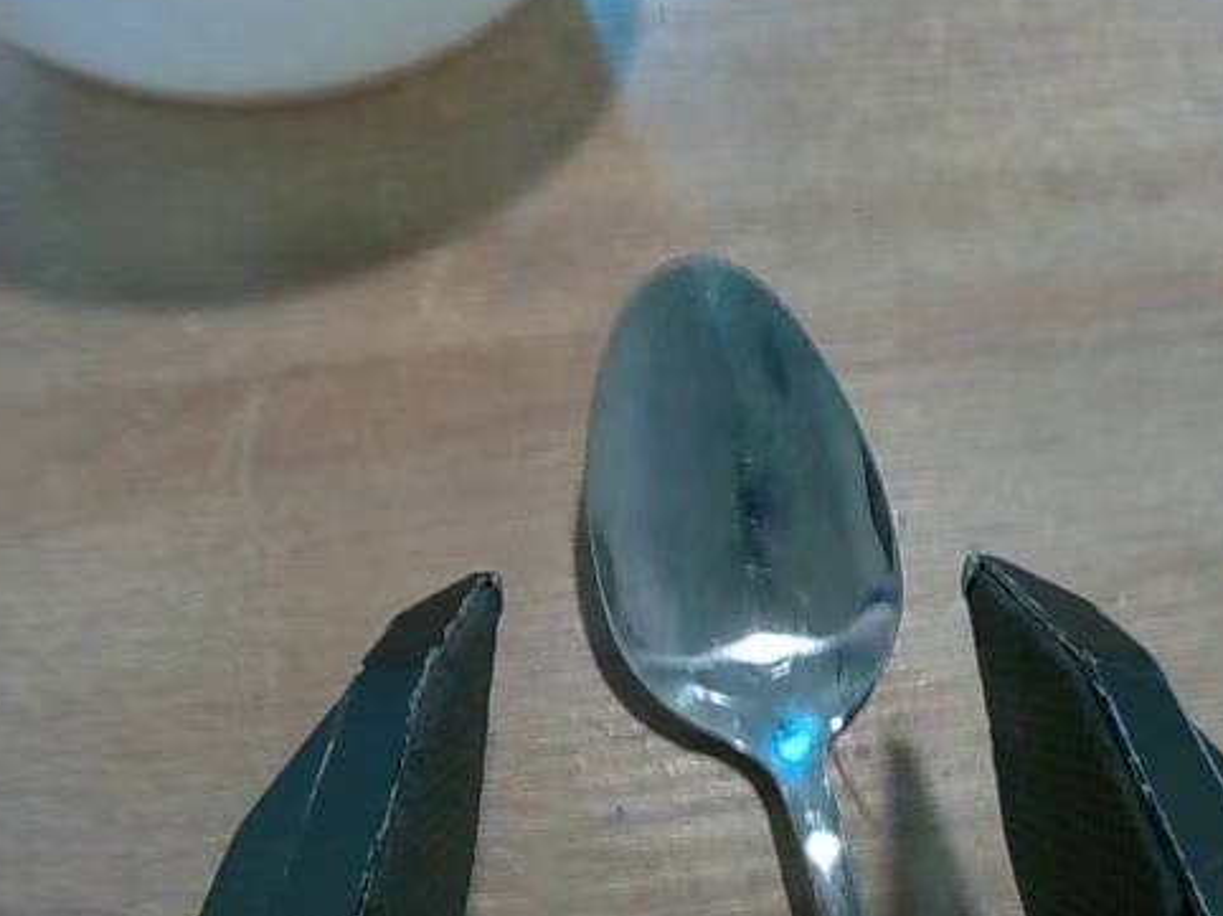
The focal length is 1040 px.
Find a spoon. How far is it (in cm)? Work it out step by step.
Location: (737, 513)
Endpoints: (653, 696), (889, 649)
Size in the image = √((889 - 653)² + (696 - 649)²) = 241 px
Real size ≈ 2.7 cm
Distance = focal length × real size / size in the image = 1040 × 2.7 / 241 = 11.7 cm
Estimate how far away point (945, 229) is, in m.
0.153
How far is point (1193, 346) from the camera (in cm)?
14.6
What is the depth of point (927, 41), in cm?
17.4
